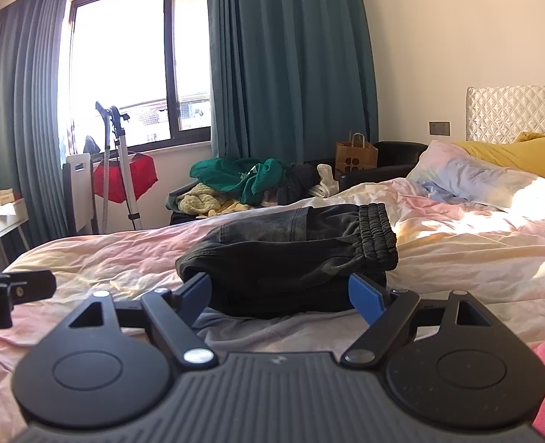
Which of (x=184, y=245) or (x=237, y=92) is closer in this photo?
(x=184, y=245)

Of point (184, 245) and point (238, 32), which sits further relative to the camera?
point (238, 32)

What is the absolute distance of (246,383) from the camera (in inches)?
1.93

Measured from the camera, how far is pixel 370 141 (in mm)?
2070

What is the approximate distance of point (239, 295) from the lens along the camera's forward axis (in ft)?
1.24

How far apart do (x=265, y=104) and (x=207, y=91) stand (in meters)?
0.44

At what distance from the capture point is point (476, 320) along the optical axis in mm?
67

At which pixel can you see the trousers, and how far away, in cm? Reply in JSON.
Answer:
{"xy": [290, 252], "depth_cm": 39.5}

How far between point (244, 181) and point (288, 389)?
1516 mm

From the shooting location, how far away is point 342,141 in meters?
1.99

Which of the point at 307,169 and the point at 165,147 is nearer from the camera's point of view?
the point at 307,169

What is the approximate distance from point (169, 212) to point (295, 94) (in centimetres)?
118.5

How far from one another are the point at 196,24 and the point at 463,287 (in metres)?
2.21

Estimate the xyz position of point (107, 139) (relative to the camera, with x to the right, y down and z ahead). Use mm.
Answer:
(-815, -395, 1138)

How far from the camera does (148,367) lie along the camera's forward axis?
0.167 feet

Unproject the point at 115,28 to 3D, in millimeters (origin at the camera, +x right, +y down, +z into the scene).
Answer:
(-1246, -1491, 1495)

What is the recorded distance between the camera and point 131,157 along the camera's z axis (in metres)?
1.41

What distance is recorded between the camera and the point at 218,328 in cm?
36.3
